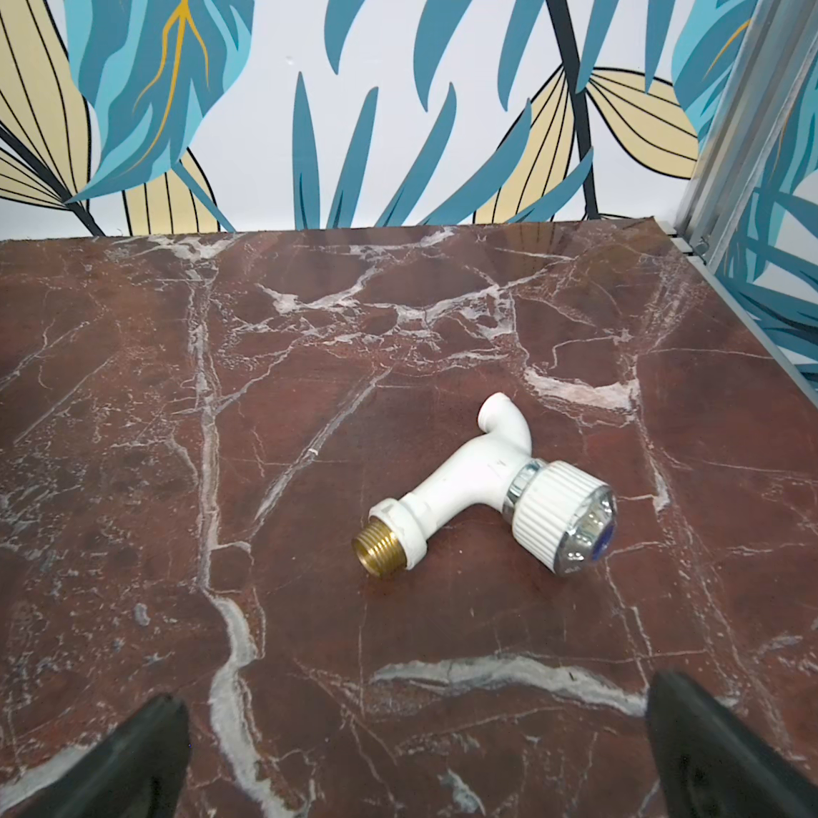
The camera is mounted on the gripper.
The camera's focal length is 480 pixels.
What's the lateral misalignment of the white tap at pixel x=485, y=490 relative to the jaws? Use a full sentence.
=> The arm's lateral step to align the jaws with the white tap at pixel x=485, y=490 is 2.8 centimetres to the right.
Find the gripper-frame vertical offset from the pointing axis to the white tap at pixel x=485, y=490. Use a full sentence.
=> The TCP, moving up or down in the gripper frame to center on the white tap at pixel x=485, y=490, needs to go 2.9 centimetres down.
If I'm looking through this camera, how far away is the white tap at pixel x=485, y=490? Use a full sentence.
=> From the viewpoint of this photo, the white tap at pixel x=485, y=490 is 20.7 centimetres away.
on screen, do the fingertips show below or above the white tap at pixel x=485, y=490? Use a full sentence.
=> In the picture, the fingertips are below the white tap at pixel x=485, y=490.
